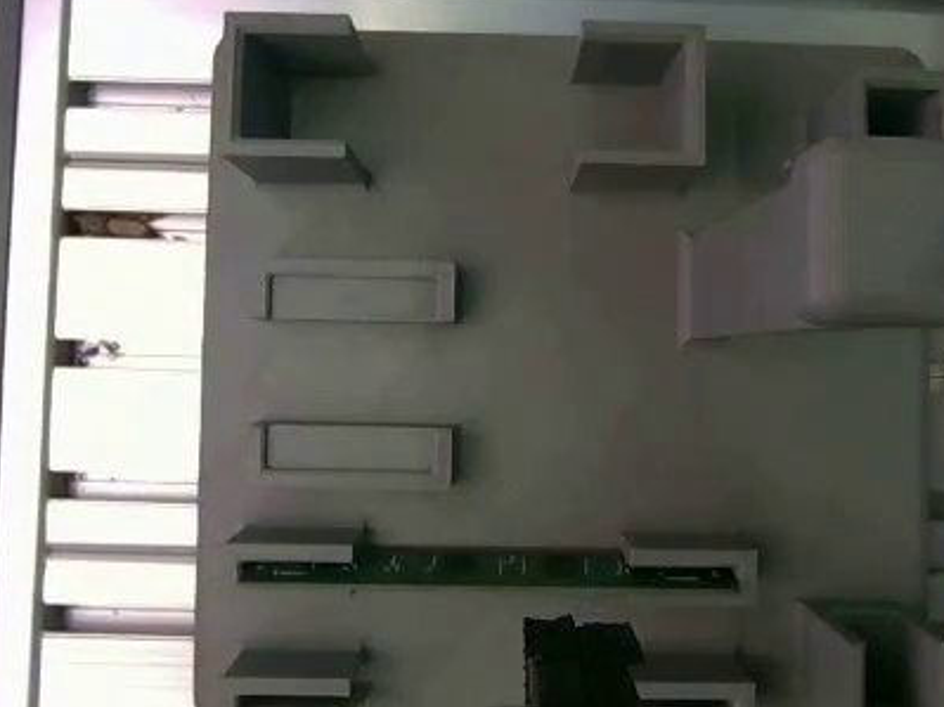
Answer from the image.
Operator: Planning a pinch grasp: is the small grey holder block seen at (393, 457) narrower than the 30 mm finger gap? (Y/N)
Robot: Y
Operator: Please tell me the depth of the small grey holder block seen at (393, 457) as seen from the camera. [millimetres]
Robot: From where the picture was taken, the small grey holder block seen at (393, 457) is about 266 mm away.
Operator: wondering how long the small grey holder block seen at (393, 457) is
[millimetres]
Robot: The physical length of the small grey holder block seen at (393, 457) comes to roughly 54 mm.
